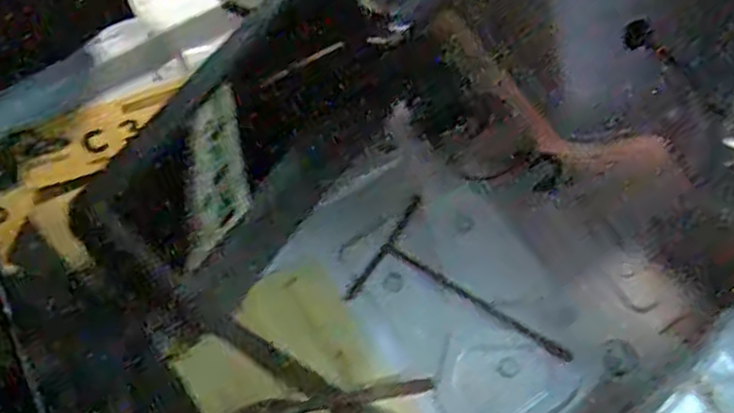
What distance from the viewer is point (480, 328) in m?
1.01

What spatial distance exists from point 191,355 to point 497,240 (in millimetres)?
451

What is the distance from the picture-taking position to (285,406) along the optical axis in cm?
96.4

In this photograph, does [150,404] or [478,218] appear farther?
[478,218]

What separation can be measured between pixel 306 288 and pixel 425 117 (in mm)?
302

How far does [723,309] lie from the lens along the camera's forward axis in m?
0.94

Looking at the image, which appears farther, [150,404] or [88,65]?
[88,65]

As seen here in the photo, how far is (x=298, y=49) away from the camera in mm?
1032

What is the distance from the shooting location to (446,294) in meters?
1.03

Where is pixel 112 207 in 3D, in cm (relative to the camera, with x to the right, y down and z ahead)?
(-33.8, 0.2, 98.1)

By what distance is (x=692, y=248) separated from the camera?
928 millimetres

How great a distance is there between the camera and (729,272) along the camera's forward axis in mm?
903

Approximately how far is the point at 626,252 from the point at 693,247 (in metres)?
0.11

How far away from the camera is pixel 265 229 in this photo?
3.472 ft

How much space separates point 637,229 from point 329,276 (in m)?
0.43

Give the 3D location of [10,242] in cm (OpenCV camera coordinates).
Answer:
(-47.5, 4.8, 98.5)

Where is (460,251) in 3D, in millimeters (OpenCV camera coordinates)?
(137, 65, 1077)

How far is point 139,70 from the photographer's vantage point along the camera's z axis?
112.1cm

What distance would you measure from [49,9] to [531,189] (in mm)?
740

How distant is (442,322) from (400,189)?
0.21 meters
